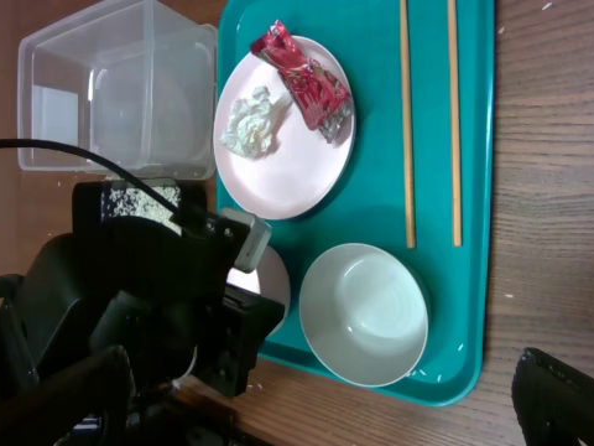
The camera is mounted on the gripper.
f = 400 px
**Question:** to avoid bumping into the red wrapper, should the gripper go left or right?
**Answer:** Right

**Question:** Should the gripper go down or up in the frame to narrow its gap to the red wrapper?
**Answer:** Up

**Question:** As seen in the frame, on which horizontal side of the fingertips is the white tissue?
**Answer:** Left

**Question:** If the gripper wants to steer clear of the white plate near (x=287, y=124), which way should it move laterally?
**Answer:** Right

